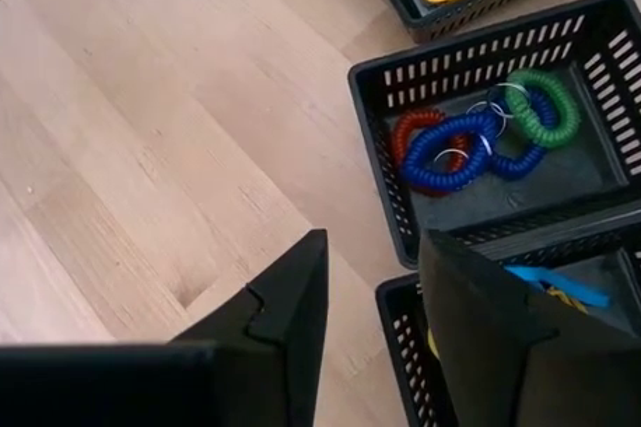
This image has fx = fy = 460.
> Is the separation between the black baskets seen at <591, 170> and the tool tip below 10 cm? Answer yes or no.
no
